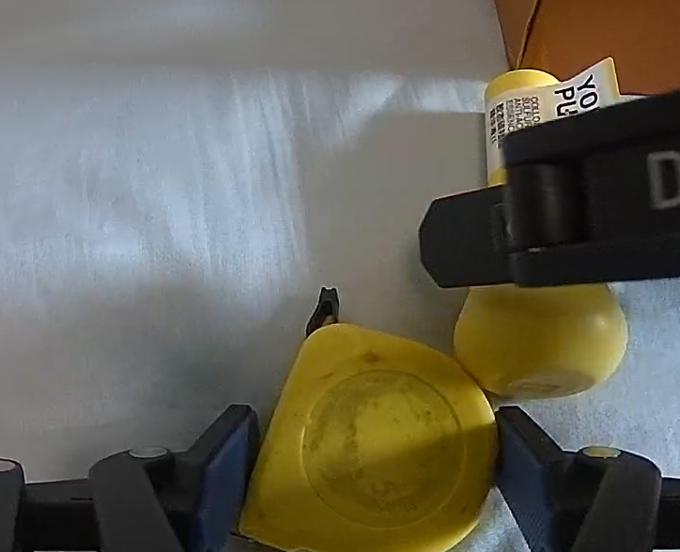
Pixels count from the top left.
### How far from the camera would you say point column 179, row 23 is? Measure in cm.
21.0

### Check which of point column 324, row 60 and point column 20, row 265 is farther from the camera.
point column 324, row 60

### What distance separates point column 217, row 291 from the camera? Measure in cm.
17.4

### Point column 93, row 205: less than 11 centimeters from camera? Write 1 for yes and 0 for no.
0

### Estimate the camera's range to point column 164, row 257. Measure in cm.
17.7

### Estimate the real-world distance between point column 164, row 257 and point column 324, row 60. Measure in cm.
7.7

